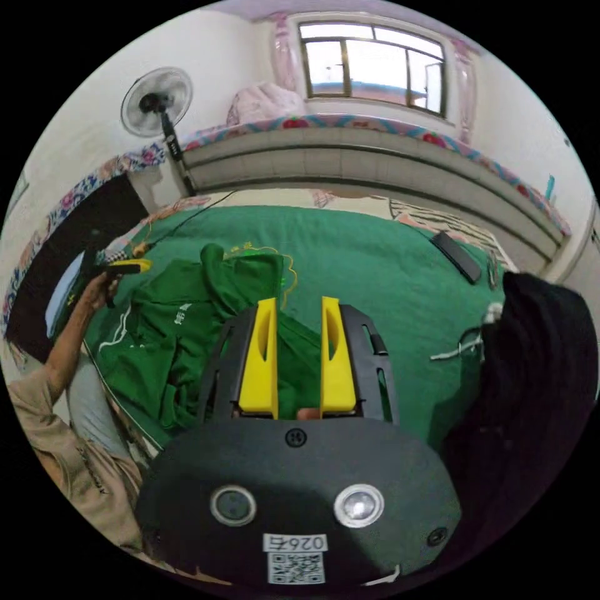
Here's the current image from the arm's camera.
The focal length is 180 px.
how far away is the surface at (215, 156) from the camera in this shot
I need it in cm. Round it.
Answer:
It's roughly 114 centimeters from the lens.
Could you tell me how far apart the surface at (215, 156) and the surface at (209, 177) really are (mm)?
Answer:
Just about 240 millimeters.
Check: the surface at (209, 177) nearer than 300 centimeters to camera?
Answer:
Yep.
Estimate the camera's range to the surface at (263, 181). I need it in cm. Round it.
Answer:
The camera is 130 centimeters from the surface at (263, 181).
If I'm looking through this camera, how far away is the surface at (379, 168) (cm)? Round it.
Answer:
It's roughly 101 centimeters from the lens.
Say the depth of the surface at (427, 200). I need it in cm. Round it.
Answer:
It's roughly 106 centimeters from the lens.
